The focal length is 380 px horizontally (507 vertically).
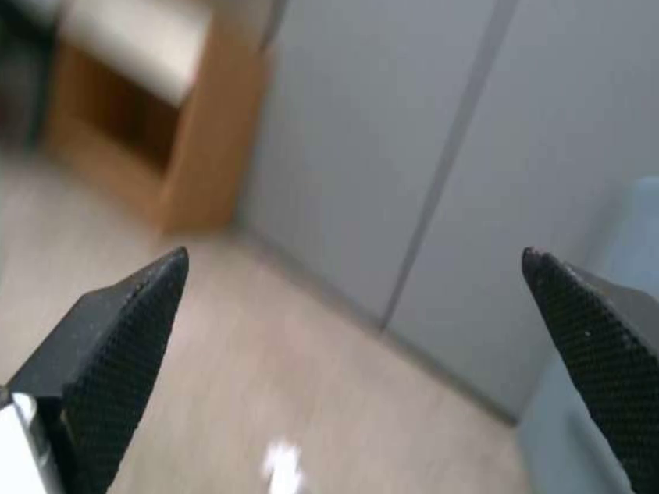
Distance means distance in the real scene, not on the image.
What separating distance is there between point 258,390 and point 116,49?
71.4 cm

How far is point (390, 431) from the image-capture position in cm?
78.0

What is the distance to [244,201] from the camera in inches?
50.34

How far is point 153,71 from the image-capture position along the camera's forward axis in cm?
88.4

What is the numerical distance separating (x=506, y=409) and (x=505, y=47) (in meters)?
0.761

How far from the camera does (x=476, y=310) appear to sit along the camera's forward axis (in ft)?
3.616

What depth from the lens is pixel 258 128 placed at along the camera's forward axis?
1203 mm

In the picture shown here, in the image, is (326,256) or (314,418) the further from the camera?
(326,256)

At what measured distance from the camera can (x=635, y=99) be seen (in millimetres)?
899

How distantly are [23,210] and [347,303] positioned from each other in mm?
853

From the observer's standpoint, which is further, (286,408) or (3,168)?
(3,168)

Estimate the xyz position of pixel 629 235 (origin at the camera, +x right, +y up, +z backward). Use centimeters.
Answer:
(71.1, 2.1, -90.0)

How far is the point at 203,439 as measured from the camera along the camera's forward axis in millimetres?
533

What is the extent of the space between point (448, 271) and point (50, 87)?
3.786 ft

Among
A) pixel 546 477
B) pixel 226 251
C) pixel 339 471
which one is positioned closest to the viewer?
pixel 339 471

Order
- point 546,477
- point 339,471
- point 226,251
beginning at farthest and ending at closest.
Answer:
point 226,251
point 546,477
point 339,471

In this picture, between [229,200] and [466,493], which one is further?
[229,200]

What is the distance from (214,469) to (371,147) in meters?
0.811

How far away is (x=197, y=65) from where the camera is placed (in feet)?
2.775

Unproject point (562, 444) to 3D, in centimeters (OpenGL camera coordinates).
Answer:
(48.7, -31.1, -78.9)

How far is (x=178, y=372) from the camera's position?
2.020ft

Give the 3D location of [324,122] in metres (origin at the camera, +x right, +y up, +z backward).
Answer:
(-0.020, 0.284, -1.152)

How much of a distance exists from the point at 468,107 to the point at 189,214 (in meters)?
0.787
